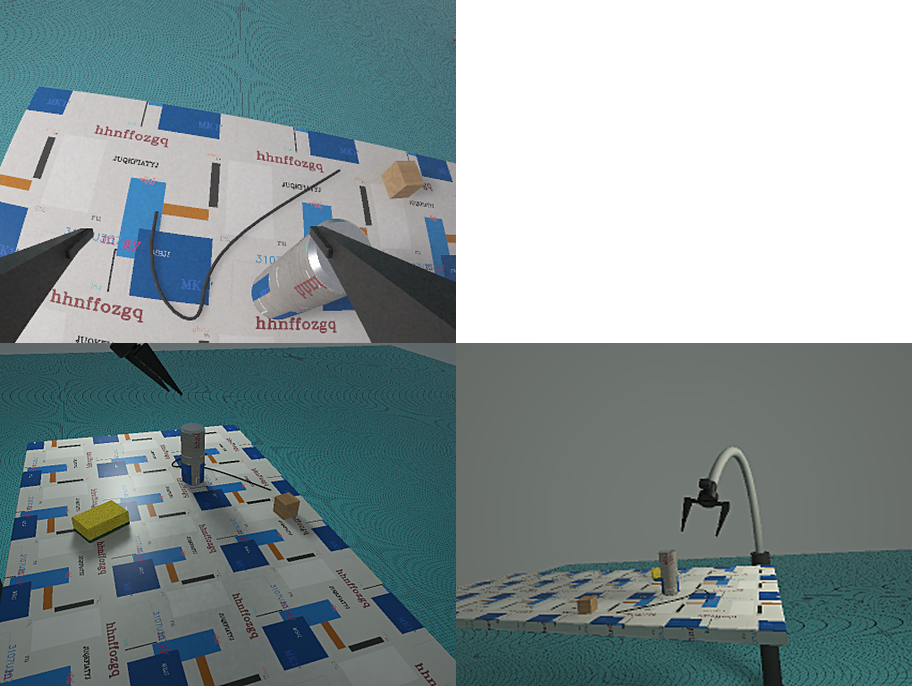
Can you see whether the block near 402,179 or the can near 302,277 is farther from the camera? block
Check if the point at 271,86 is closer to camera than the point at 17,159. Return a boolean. false
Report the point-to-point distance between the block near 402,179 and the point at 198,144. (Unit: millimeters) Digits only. 261
